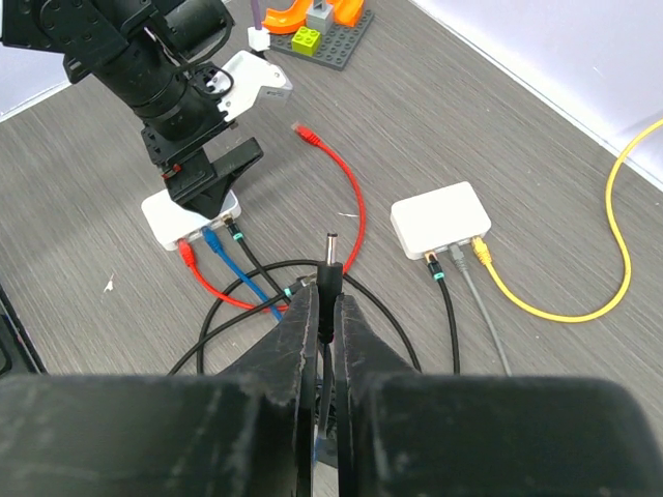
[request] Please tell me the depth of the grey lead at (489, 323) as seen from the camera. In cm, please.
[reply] I'd say 49.0 cm.
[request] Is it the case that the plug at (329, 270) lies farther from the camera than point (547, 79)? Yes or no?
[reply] No
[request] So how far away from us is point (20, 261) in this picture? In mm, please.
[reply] Looks like 539 mm.
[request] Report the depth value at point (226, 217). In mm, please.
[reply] I'd estimate 539 mm.
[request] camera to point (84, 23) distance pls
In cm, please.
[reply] I'd estimate 30.3 cm.
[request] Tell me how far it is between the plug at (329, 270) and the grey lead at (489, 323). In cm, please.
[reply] It's about 39.9 cm.
